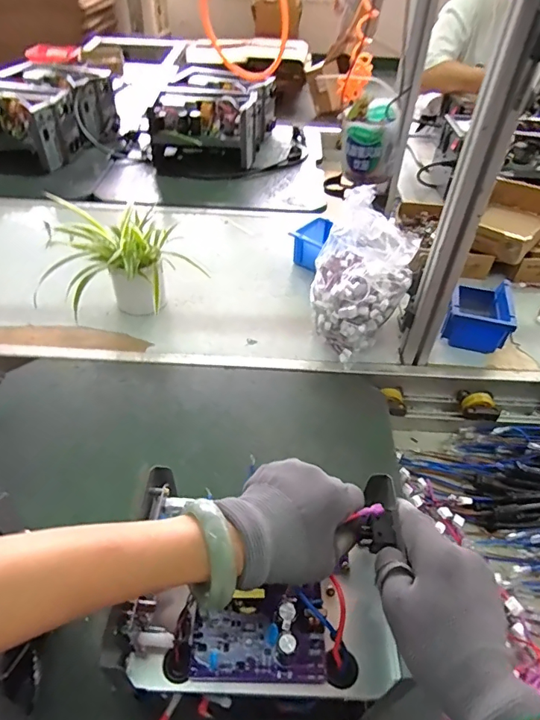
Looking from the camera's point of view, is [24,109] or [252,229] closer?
[252,229]

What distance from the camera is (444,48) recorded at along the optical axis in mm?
1359

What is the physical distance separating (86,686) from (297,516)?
300mm

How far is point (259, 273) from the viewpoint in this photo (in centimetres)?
95.6

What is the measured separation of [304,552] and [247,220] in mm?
926

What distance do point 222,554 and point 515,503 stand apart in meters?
0.534

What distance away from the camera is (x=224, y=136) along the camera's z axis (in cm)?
130.5

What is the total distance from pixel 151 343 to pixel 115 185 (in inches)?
26.57

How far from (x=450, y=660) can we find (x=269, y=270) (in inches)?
31.26

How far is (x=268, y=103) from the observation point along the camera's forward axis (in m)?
1.427

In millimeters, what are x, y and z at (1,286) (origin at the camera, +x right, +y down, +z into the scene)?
(-655, -180, 1135)

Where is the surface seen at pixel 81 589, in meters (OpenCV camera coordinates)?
(-0.106, 0.130, 0.262)

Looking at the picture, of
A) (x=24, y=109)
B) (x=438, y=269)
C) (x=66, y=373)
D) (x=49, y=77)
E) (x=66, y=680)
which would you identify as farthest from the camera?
(x=49, y=77)

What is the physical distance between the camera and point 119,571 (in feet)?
0.892

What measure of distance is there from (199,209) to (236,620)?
3.198 ft

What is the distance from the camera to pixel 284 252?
40.67 inches

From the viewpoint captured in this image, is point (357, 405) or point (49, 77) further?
point (49, 77)

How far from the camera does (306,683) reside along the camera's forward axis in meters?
0.335

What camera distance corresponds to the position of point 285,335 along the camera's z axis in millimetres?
832

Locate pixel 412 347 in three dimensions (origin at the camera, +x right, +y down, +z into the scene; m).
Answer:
(0.234, -0.020, 0.760)

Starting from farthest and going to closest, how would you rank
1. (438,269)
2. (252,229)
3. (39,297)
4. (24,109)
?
(24,109) → (252,229) → (39,297) → (438,269)

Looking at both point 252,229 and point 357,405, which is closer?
point 357,405

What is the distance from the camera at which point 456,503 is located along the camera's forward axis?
0.660 metres
